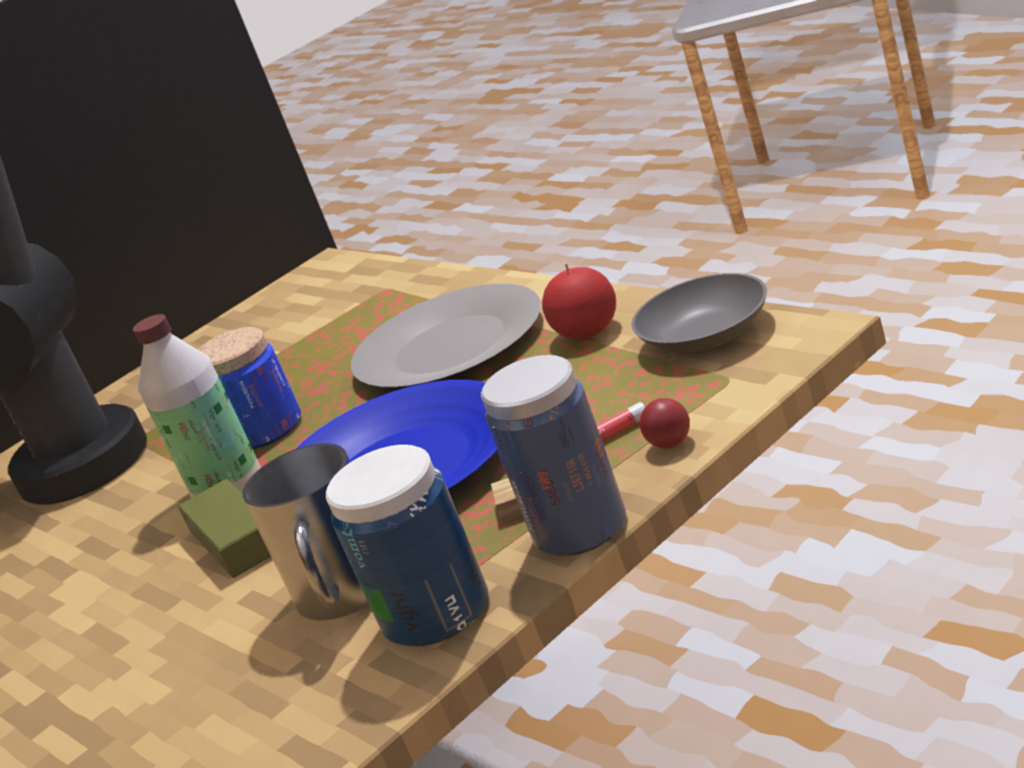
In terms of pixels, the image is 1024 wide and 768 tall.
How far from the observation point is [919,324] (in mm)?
2672

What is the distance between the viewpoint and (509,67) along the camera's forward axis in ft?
16.50

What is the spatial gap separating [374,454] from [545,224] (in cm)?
263.3

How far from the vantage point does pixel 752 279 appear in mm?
1365

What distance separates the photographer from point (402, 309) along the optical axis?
1646mm

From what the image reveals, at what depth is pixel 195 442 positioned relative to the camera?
4.439 feet

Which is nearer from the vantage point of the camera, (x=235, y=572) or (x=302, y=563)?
(x=302, y=563)

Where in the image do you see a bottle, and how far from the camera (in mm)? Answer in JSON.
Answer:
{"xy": [191, 410], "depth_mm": 1341}

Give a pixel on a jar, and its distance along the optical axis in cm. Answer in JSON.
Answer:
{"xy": [553, 455], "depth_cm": 108.0}

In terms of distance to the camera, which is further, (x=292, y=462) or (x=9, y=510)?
(x=9, y=510)

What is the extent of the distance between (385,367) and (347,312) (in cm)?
20.3

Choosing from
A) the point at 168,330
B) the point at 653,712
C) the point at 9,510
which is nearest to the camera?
the point at 168,330

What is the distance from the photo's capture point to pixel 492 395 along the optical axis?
3.566ft

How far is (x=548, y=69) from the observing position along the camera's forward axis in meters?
4.86

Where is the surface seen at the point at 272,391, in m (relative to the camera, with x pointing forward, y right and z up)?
(1.442, -0.225, -0.007)

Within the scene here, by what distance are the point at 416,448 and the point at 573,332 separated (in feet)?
1.21

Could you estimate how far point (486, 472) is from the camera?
1275mm

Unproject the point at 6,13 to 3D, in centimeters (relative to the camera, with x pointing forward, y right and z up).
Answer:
(160.1, -52.7, 38.6)

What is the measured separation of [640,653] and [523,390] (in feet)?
3.69
